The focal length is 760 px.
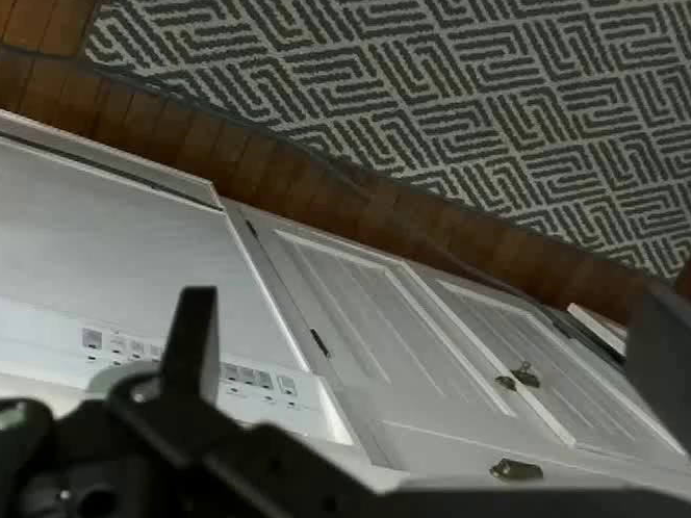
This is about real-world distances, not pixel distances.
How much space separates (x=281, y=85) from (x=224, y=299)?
1.872 feet

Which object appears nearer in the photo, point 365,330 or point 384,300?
point 365,330

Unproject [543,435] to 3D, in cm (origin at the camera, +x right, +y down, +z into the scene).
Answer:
(25.2, 22.6, 101.9)

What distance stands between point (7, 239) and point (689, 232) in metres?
1.546

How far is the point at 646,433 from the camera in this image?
3.992 feet

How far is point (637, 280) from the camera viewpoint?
183.9 centimetres

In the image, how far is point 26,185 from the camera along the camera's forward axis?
3.128ft

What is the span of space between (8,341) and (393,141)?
98.6 cm

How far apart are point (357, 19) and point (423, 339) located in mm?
590

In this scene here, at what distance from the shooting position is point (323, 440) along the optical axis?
2.182 feet

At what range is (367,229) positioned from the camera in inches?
60.41

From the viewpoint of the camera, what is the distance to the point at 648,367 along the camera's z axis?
15.9 centimetres

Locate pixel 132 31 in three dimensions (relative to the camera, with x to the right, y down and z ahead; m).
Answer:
(-0.353, -0.377, 1.224)

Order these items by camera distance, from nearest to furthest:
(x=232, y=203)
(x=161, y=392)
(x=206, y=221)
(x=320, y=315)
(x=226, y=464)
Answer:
(x=226, y=464) < (x=161, y=392) < (x=320, y=315) < (x=206, y=221) < (x=232, y=203)

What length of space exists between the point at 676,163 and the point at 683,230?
0.174 m

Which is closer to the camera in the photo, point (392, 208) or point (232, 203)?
point (232, 203)

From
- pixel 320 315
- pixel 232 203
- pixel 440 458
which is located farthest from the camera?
pixel 232 203

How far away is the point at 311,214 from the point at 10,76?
596 millimetres

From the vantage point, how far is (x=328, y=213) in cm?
149.0

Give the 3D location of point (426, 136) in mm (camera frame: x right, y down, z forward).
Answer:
(154, -238, 1491)

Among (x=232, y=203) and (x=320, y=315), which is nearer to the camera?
(x=320, y=315)

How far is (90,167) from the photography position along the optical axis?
1143mm

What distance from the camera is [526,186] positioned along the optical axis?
1.621 meters
